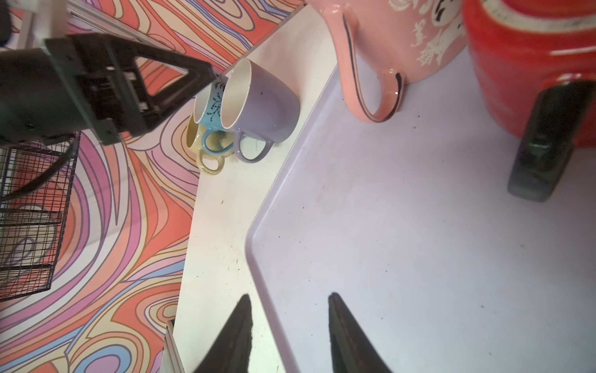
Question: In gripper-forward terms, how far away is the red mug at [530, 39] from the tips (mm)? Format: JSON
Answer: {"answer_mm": 23}

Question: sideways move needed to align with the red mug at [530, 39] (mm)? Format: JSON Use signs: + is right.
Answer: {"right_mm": 86}

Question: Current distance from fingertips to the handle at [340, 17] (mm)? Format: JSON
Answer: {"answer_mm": 155}

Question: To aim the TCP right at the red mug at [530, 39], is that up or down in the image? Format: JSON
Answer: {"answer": "up"}

